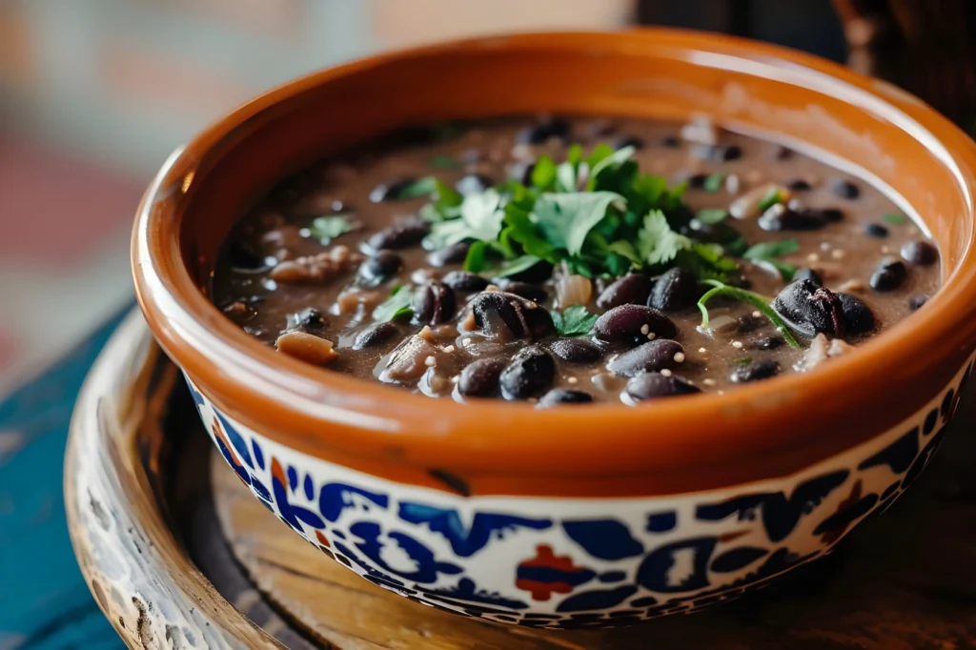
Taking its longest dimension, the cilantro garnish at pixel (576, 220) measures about 5.6 cm.
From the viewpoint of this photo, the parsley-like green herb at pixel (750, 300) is 26.7 cm away.
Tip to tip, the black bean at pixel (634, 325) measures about 1.3 cm.
